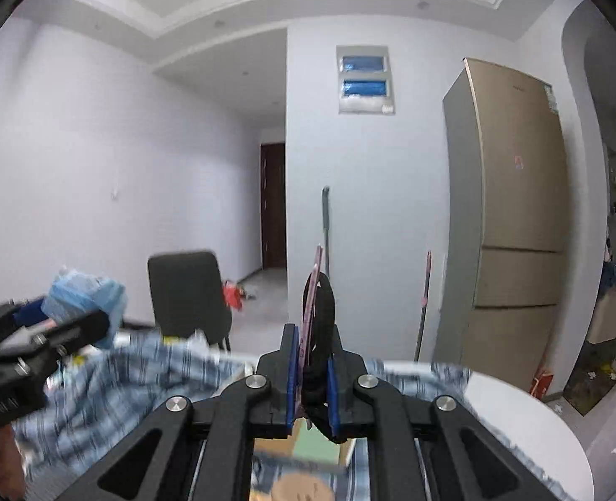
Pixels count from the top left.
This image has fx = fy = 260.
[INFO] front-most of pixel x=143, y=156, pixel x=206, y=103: pixel x=143, y=156
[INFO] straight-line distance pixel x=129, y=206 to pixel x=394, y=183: 6.3 feet
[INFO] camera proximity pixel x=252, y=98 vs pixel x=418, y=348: pixel x=418, y=348
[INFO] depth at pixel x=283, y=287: 11.6 feet
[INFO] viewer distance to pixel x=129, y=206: 5.4 feet
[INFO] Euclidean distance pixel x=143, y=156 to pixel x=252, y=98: 5.5 feet
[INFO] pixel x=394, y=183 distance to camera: 4.5 feet
